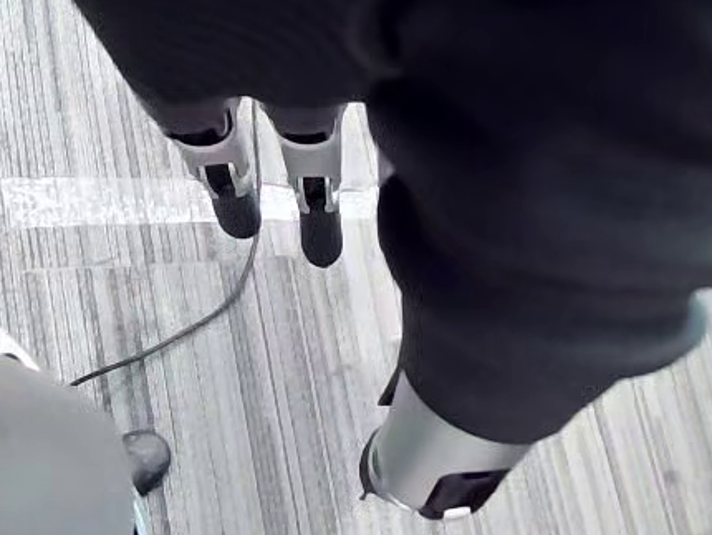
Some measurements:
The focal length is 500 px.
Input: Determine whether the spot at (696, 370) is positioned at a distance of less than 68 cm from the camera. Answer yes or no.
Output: No
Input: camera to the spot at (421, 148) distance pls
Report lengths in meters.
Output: It's about 0.063 m away.
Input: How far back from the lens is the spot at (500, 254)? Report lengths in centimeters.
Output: I'd say 6.4 cm.
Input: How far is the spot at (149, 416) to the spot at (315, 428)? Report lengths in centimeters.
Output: Approximately 20.4 cm.
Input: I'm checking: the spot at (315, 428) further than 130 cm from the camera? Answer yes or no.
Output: No
